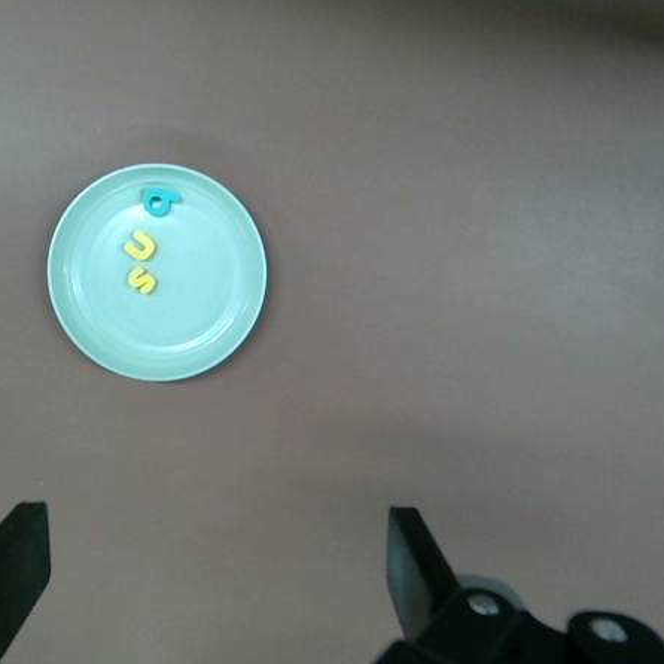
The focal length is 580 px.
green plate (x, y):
column 200, row 307
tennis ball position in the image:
not found
